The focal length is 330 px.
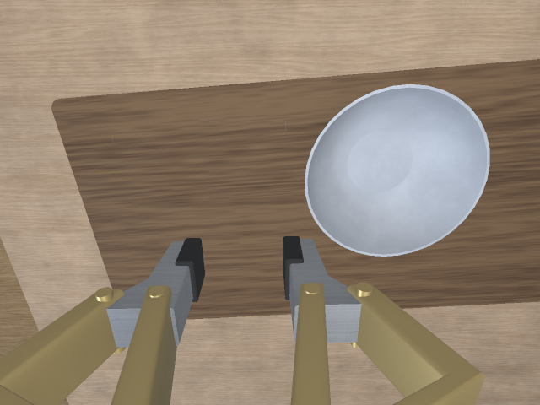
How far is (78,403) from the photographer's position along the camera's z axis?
0.616 metres

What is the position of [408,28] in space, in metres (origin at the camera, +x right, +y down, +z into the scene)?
(0.147, -0.185, 0.356)

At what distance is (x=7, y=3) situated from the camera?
0.352 metres

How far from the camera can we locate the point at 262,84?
1.248ft

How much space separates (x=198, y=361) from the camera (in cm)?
56.6

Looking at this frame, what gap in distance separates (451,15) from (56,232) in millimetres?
554

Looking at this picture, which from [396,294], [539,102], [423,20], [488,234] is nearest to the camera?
[423,20]

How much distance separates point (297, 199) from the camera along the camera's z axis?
0.439 meters

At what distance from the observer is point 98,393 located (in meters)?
0.604

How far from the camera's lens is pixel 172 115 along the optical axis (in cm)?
39.6

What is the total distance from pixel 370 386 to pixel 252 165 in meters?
0.448

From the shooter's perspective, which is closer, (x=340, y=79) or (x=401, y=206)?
(x=340, y=79)

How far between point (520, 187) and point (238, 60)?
0.385 m

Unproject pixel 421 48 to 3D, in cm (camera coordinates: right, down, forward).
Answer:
(16.4, -16.7, 36.3)

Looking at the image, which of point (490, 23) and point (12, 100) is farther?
point (12, 100)

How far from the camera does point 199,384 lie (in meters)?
0.590

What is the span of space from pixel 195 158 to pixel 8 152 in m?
0.235
